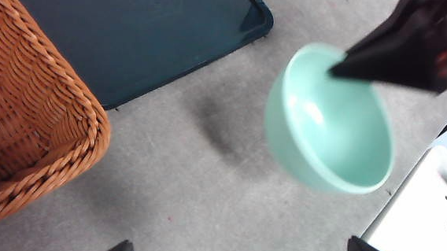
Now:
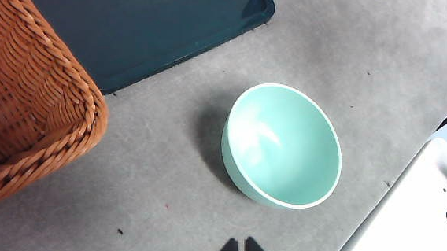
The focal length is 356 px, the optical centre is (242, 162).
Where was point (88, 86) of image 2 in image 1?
[91, 102]
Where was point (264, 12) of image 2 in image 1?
[262, 25]
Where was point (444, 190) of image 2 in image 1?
[446, 197]
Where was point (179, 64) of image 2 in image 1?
[179, 78]
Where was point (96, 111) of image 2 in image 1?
[99, 127]
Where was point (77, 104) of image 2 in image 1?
[80, 120]
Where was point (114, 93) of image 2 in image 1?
[116, 108]
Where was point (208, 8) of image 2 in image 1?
[208, 22]
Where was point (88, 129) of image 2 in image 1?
[91, 145]
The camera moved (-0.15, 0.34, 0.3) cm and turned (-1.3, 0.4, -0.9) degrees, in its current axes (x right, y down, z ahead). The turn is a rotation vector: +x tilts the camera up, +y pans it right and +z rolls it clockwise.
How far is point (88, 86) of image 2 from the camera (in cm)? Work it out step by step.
Same point in image 1: (91, 102)
Lens distortion: small
Without the rotation = (91, 102) rotated by (1.3, -0.4, 0.9) degrees = (88, 91)
Parallax in y = 91 − 86 = 5 px, too small to triangulate
Depth by eye ≈ 24.6 cm
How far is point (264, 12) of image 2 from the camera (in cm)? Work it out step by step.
Same point in image 1: (262, 25)
Lens distortion: small
Without the rotation = (262, 25) rotated by (1.3, -0.4, 0.9) degrees = (262, 16)
Parallax in y = 16 − 12 = 4 px, too small to triangulate
Depth by eye ≈ 43.5 cm
